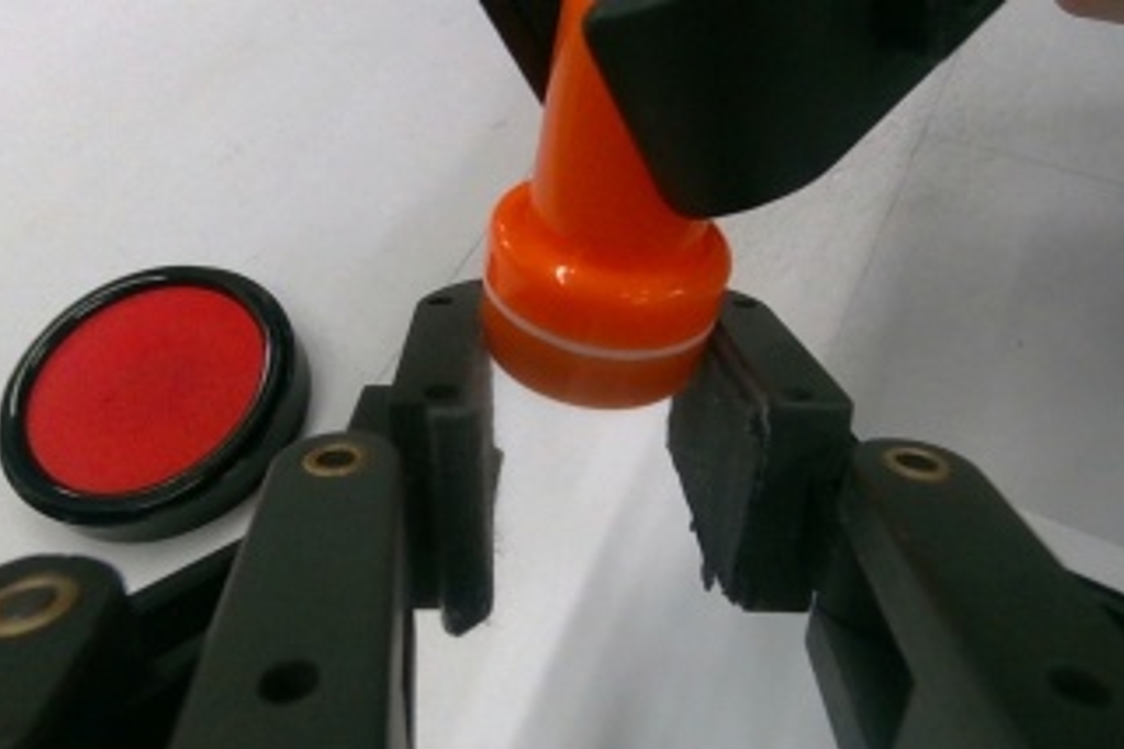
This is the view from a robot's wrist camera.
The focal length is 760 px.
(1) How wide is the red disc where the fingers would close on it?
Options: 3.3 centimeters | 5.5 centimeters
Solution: 5.5 centimeters
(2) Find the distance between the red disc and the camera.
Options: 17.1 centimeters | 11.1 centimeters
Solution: 17.1 centimeters
